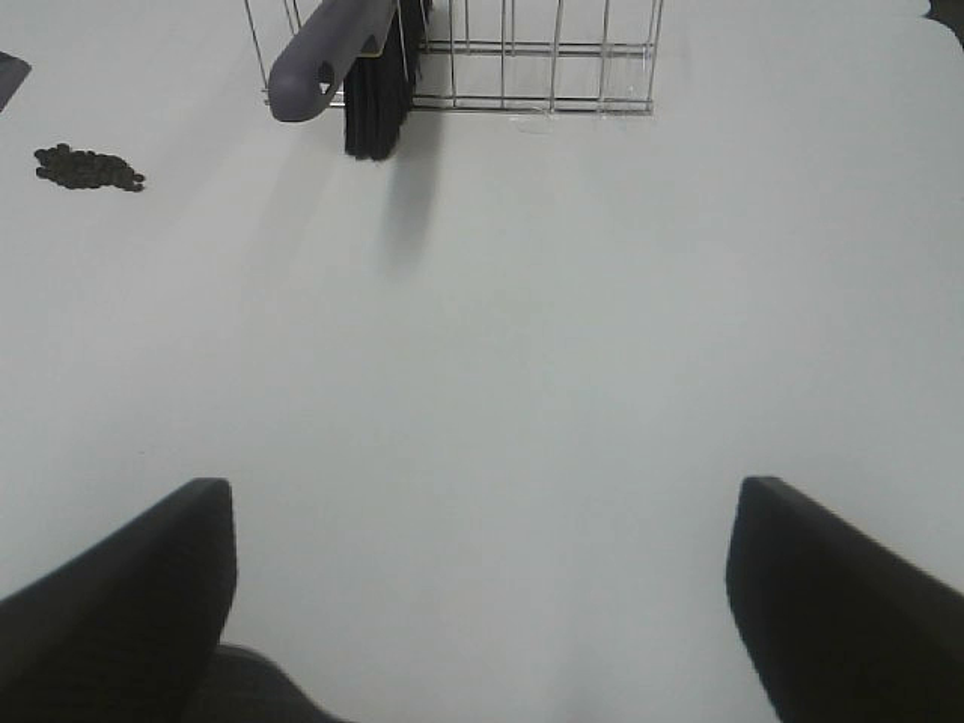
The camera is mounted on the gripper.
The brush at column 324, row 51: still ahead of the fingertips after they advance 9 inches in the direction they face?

Yes.

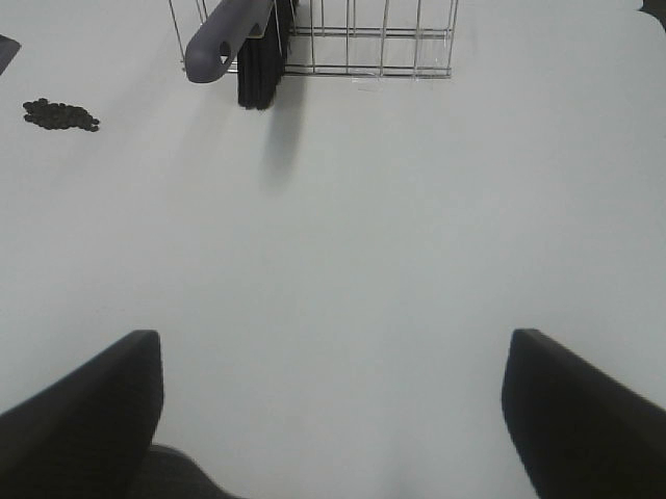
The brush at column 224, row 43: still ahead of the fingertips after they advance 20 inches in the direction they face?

No.

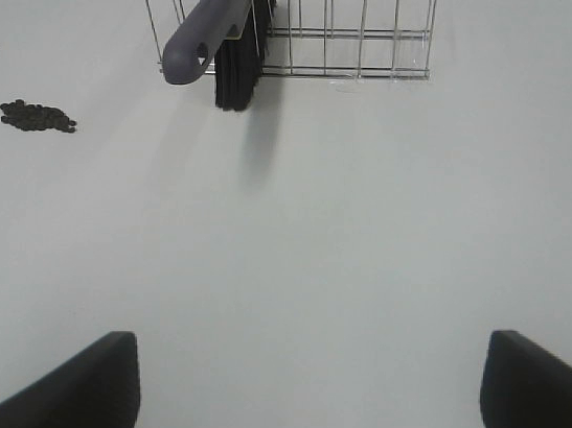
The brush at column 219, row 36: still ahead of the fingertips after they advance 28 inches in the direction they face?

No.

